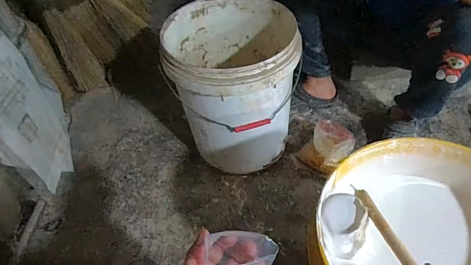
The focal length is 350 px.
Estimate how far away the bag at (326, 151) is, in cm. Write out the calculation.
Edges: (342, 125), (314, 170)
Real span ≈ 14.8 cm
Span in the image = √((342 − 314)² + (170 − 125)²) = 53 px
Distance = focal length × real span ÷ span in the image = 350 × 14.8 ÷ 53 = 97.7 cm
